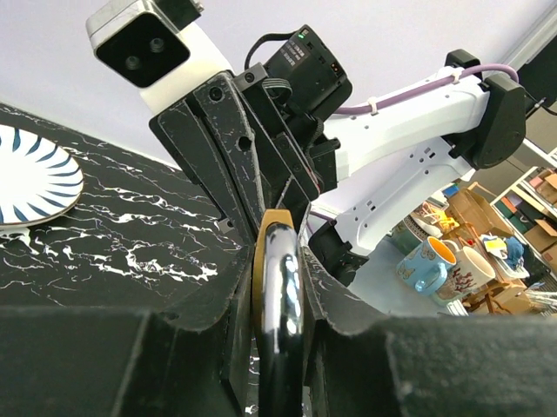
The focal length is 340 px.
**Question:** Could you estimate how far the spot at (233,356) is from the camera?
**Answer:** 3 inches

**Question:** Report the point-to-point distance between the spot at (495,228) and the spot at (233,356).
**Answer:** 156 inches

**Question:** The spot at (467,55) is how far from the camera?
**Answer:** 15 inches

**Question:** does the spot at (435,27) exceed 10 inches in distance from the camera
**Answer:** yes

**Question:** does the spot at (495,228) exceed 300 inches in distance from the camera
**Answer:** no

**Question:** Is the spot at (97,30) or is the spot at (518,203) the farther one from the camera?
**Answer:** the spot at (518,203)

